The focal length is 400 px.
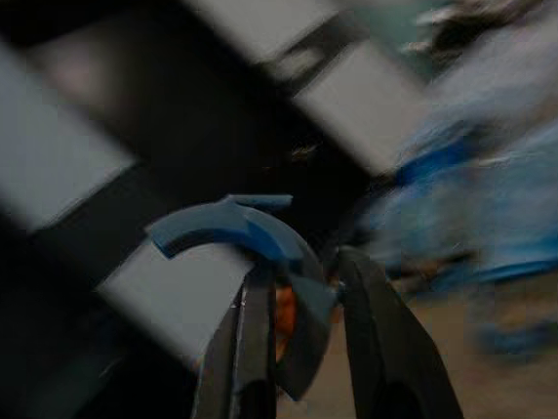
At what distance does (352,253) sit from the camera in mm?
101

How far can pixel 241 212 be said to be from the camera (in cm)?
10.6

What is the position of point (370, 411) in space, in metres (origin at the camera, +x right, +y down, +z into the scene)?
(0.016, 0.036, 0.070)

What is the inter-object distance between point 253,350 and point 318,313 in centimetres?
2.7

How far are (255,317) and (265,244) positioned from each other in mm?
27

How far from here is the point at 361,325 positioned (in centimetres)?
8.3

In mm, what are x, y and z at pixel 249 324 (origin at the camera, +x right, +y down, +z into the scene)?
(-6, 23, 77)

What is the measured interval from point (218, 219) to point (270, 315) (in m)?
0.034

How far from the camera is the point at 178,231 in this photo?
101 millimetres

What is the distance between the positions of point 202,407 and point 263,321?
0.75 inches

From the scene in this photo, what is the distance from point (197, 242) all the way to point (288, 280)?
2.6cm

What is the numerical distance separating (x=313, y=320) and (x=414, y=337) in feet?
0.087

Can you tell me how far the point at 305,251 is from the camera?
0.333 ft

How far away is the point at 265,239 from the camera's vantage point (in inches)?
4.03

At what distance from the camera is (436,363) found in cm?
7.2

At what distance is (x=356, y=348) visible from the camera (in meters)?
0.082

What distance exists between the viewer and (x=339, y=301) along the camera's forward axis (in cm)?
10.1

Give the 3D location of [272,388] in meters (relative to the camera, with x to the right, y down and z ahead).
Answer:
(-0.001, 0.031, 0.068)
